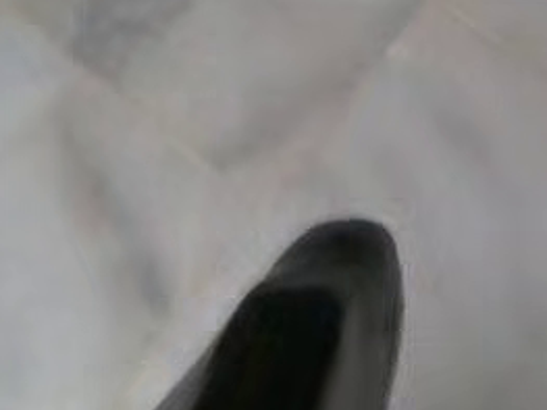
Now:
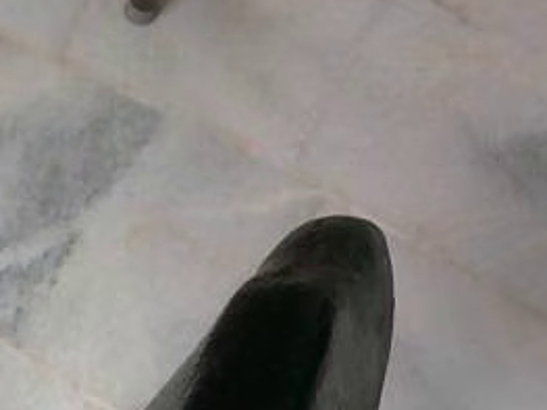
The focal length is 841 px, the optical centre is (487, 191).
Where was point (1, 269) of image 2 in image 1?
[114, 20]
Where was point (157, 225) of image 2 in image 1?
[266, 0]
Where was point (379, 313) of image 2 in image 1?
on the gripper
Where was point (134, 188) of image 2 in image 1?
out of view
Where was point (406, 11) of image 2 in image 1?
out of view
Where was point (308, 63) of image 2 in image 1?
out of view
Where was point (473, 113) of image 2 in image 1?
out of view
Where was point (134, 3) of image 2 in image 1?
out of view
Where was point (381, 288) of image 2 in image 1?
on the gripper
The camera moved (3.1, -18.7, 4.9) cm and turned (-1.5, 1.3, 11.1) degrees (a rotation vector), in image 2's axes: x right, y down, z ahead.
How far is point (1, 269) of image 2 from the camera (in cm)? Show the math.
Match in image 1: (114, 20)
Lens distortion: small
Without the rotation = (114, 20) rotated by (1.5, -1.3, -11.1) degrees = (61, 73)
Disparity in y = 73 - 269 = -196 px
Pixels from centre = 73 - 191 = -118 px
Depth = (focal length * move down - pixels from centre * move ahead) / disparity = (841 * (-18.7) - (-118) * 4.9) / (-196) = (-15726.7 - (-578.2)) / (-196) = -15148.5 / (-196) = 77.3 cm
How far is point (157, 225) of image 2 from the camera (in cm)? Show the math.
Match in image 1: (266, 0)
Lens distortion: small
Without the rotation = (266, 0) rotated by (1.5, -1.3, -11.1) degrees = (209, 24)
Disparity in y = 24 - 225 = -201 px
Pixels from centre = 24 - 191 = -167 px
Depth = (focal length * move down - pixels from centre * move ahead) / disparity = (841 * (-18.7) - (-167) * 4.9) / (-201) = (-15726.7 - (-818.3)) / (-201) = -14908.4 / (-201) = 74.2 cm
